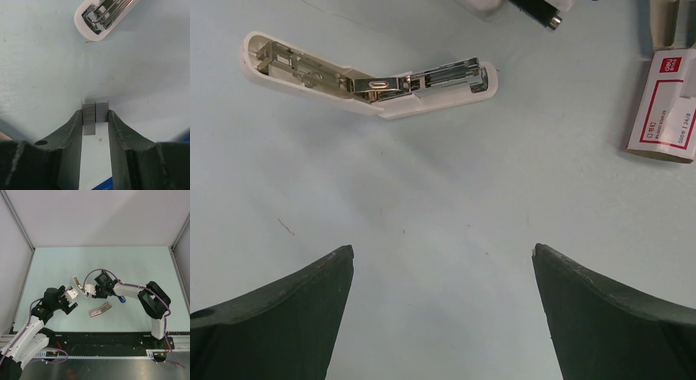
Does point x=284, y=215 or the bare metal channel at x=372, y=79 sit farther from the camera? point x=284, y=215
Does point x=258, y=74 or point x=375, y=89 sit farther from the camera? point x=375, y=89
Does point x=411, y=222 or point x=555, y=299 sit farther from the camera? point x=411, y=222
